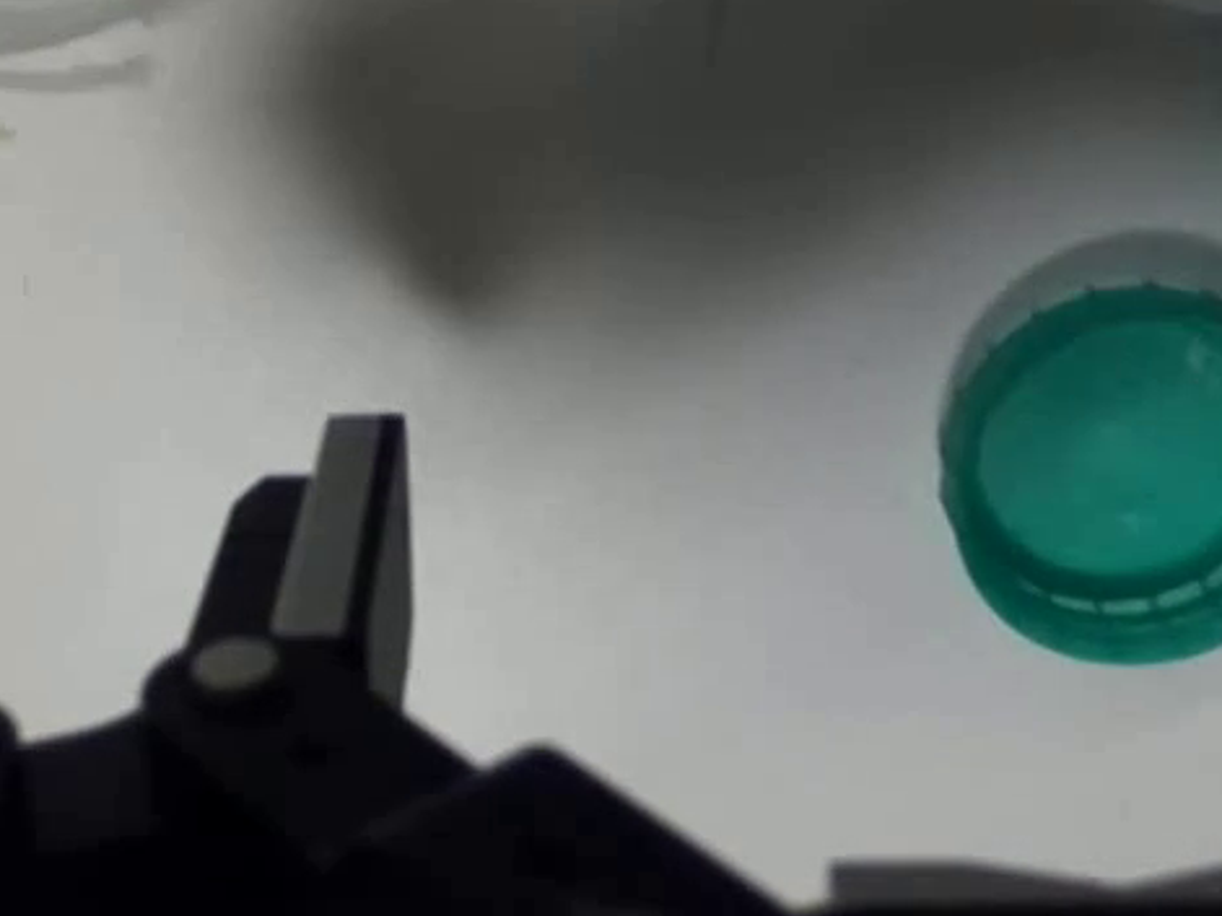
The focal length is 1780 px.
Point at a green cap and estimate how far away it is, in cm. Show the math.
Location: (1148, 439)
Edges: (1144, 289), (1144, 662)
Size in pixels = 662 - 289 = 373 px
True size ≈ 4.2 cm
Distance = focal length · true size / size in pixels = 1780 · 4.2 / 373 = 20.0 cm
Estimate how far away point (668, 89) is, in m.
0.181
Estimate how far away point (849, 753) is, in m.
0.203
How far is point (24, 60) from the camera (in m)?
0.181
